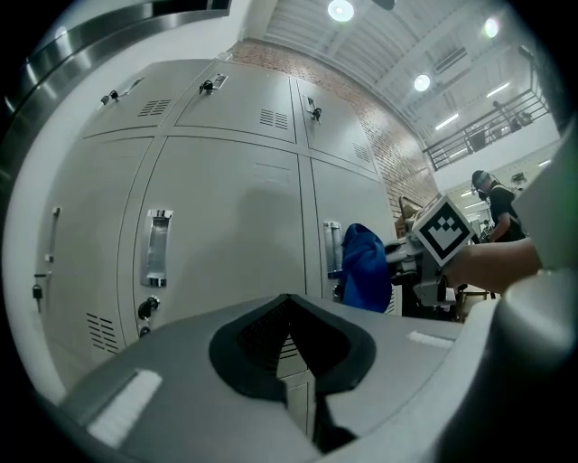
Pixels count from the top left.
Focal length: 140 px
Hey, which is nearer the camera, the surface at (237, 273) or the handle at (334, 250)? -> The nearer one is the surface at (237, 273).
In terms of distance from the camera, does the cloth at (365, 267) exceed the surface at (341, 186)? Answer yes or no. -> No
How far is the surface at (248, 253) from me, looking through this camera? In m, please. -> Roughly 0.190 m from the viewpoint.
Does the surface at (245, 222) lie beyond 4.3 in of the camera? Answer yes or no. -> Yes
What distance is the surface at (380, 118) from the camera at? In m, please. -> 2.294 m, roughly.
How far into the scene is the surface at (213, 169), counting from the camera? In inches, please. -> Close to 7.7 in.
